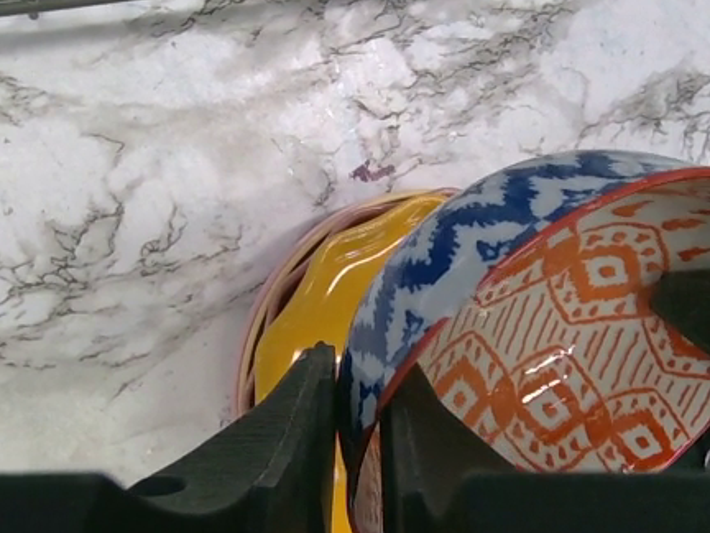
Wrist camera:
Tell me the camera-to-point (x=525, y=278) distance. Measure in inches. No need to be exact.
~7in.
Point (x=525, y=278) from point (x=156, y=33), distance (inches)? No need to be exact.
~8in.
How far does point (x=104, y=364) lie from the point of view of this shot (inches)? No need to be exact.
~12in.
